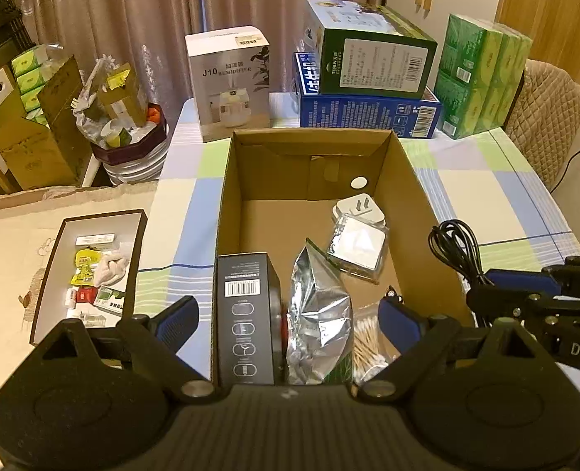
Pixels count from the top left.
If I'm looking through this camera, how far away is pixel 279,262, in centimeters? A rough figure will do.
40 cm
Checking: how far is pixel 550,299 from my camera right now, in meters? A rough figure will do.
0.12 m
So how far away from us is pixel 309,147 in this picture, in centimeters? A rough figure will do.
39 cm
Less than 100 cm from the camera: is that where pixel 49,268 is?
yes
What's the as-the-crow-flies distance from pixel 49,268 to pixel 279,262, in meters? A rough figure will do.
0.57 m
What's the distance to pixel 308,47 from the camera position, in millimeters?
563 mm
